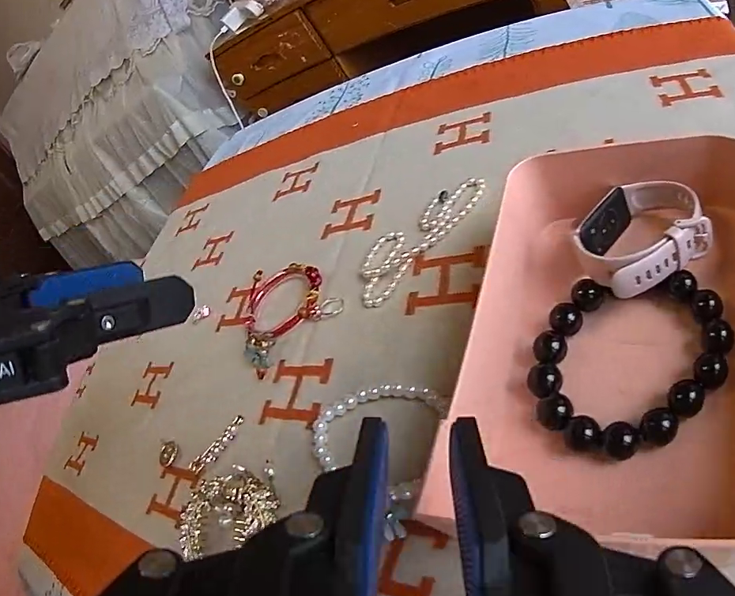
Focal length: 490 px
Input: What depth does the camera see the point at (352,562) at?
Output: 6.9 centimetres
Input: Which is further off, the point at (480,321) or the point at (20,327)?
Output: The point at (480,321)
Input: Hey, which is nearer the camera, the point at (504,520) or the point at (434,337)?
Output: The point at (504,520)
Input: What depth would a depth sensor at the camera report for the point at (537,139)?
Output: 30.6 centimetres
Input: How far off is the point at (528,87) from whoever took this picture?
Output: 35.4 centimetres
Input: So how far is the point at (20,327) from the point at (352,562)?
Output: 11.3 centimetres
